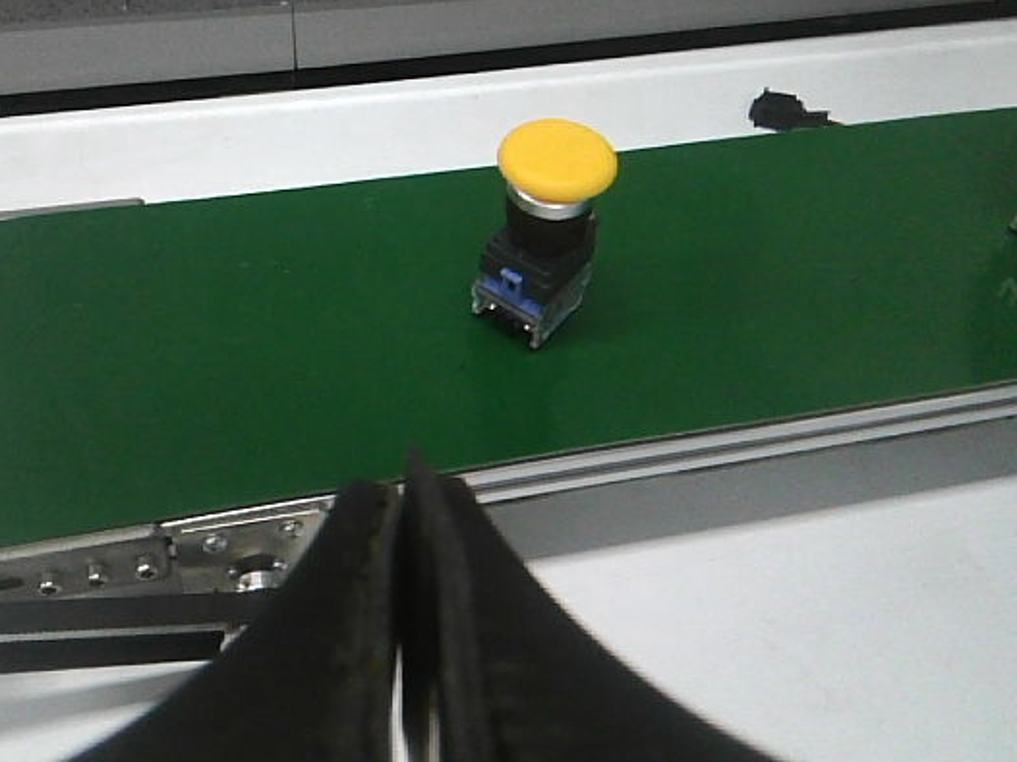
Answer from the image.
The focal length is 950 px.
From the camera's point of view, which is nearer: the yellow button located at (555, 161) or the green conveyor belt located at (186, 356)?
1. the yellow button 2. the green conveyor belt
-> 1
